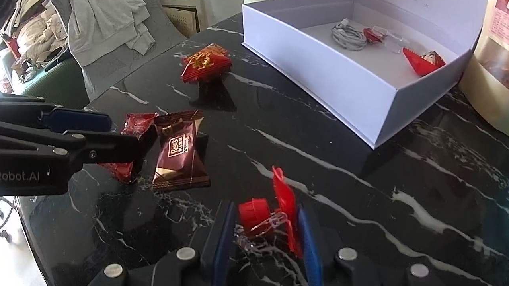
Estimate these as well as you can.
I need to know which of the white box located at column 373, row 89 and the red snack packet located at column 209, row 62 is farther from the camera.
red snack packet

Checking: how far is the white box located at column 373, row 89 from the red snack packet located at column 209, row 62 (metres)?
0.150

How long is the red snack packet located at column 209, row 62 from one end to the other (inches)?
2.0

